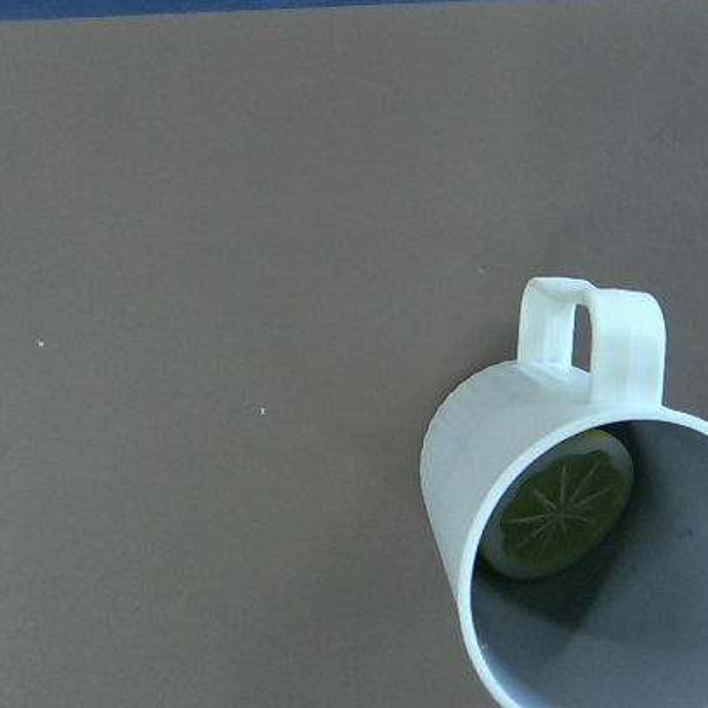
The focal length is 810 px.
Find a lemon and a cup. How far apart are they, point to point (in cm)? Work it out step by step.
Lemon: pixel (566, 500), depth ≈ 24.1 cm
Cup: pixel (670, 613), depth ≈ 22.4 cm
Gap in the image plane ≈ 3.7 cm
Depth gap = 24.1 - 22.4 = 1.7 cm
Straight-line distance = sqrt(gap in the image plane^2 + depth gap^2) = sqrt(3.7^2 + 1.7^2) = 4.1 cm
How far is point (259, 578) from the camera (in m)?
0.26
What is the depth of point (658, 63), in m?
0.25
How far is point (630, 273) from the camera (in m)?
0.26
